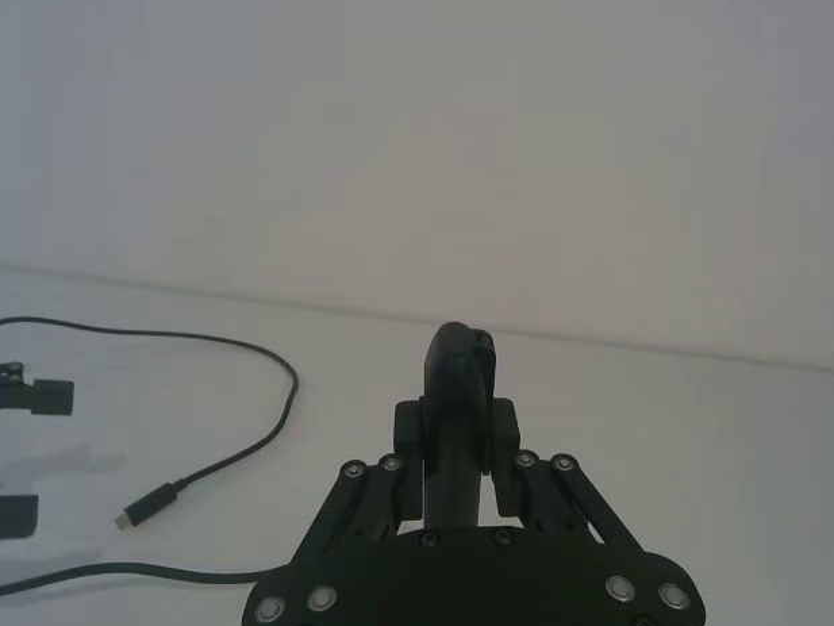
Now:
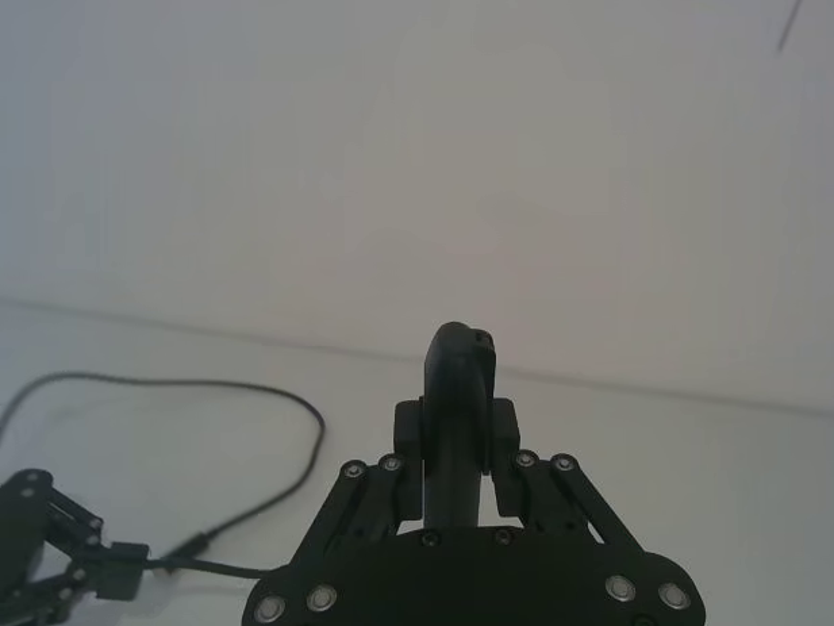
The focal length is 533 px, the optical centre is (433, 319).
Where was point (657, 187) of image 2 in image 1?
[640, 135]
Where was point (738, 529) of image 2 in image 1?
[714, 476]
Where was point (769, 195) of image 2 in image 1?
[753, 144]
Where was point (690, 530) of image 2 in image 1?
[666, 478]
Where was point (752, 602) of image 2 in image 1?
[726, 544]
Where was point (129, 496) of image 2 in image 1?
[93, 450]
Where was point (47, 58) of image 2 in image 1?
out of view
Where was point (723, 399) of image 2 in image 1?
[701, 354]
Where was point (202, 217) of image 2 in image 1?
[168, 167]
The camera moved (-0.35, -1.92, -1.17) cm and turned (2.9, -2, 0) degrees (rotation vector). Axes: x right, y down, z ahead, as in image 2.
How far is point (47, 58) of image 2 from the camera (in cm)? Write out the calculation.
Same point in image 1: out of view, so can't triangulate
Depth by eye ≈ 58.5 cm
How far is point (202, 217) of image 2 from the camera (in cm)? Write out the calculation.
Same point in image 1: (168, 167)
Lens distortion: small
With the camera's turn undone = (168, 167) rotated by (-2.9, 2, 0) degrees = (194, 198)
Disparity in y = 198 - 217 = -19 px
Pixels from centre = 198 - 319 = -121 px
Depth = (focal length * move down - pixels from centre * move ahead) / disparity = (533 * (-1.92) - (-121) * (-1.17)) / (-19) = (-1023.36 - 141.57) / (-19) = -1164.93 / (-19) = 61.3 cm
